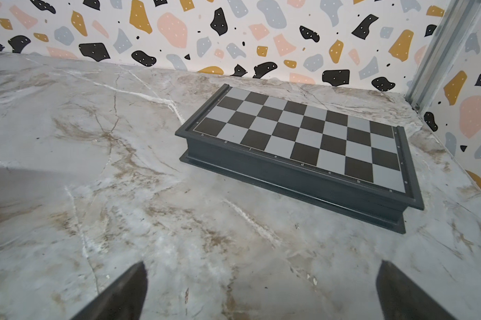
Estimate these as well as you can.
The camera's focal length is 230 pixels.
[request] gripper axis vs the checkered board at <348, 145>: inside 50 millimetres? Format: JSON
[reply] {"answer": false}
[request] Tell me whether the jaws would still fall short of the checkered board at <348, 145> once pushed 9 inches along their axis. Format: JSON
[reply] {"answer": false}
